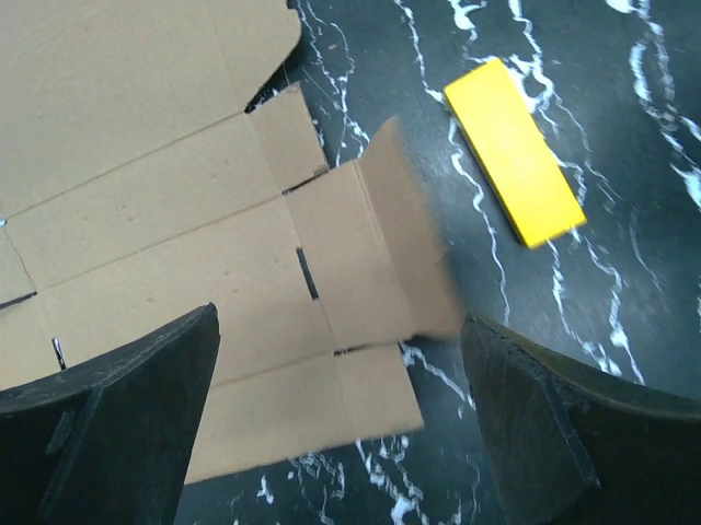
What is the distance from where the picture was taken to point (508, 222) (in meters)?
0.217

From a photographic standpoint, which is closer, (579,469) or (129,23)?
(579,469)

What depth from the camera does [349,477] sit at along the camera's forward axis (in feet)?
0.808

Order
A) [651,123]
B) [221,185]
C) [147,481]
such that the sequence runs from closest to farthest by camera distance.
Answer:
1. [147,481]
2. [651,123]
3. [221,185]

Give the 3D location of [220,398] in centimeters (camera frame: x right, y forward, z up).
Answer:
(-7.3, 25.8, -8.0)

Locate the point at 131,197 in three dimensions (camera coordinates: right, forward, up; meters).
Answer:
(-0.127, 0.257, 0.041)

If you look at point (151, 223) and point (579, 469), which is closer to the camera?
point (579, 469)

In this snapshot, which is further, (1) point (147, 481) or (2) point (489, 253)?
(2) point (489, 253)

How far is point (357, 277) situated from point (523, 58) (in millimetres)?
137

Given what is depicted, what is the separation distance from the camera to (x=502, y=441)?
0.361ft

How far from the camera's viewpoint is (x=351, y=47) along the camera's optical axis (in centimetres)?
22.4

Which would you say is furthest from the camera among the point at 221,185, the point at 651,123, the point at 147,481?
the point at 221,185

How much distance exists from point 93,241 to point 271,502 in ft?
0.637

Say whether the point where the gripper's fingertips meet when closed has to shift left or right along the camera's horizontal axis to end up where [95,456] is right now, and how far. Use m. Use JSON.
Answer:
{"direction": "left", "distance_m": 0.043}

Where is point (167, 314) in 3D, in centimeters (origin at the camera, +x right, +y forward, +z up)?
(-10.6, 25.9, -3.0)

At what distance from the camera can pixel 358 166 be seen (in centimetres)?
22.9

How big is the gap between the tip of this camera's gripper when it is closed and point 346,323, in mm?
90

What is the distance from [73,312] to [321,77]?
0.696ft

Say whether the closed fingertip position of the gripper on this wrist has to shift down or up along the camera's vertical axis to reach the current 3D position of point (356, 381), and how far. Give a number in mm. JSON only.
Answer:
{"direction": "down", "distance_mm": 46}

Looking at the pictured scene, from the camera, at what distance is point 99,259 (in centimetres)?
26.6

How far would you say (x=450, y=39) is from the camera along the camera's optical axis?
214 mm

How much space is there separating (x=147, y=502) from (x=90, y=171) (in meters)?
0.227

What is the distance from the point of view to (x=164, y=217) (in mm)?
254

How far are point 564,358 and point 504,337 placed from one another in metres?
0.017

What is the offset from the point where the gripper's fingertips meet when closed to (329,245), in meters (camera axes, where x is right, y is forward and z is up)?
(-0.006, 0.087, 0.030)

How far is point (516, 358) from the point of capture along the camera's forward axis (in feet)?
0.332

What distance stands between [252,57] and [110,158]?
0.348ft
